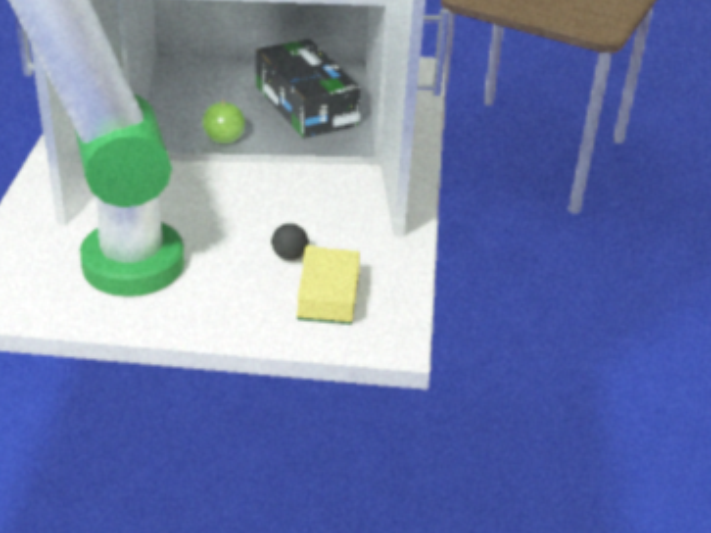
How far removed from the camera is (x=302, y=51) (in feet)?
5.604

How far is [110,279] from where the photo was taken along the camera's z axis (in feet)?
4.394

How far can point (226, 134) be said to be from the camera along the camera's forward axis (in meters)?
1.587

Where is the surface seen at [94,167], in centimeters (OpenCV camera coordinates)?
(-28.5, -10.9, 124.4)

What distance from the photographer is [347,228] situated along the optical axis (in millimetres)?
1491

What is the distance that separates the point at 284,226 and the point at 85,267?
0.244 meters

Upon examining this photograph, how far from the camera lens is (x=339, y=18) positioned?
5.891 feet

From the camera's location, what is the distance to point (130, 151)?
1245 millimetres

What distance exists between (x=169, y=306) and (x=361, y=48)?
2.192ft

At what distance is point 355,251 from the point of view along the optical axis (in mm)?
1390

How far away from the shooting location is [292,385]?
2.210 meters

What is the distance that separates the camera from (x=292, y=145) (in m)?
1.621

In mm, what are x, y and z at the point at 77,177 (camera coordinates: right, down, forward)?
(-356, -115, 1458)

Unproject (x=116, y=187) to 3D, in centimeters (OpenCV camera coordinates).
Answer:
(-26.6, -8.9, 126.8)
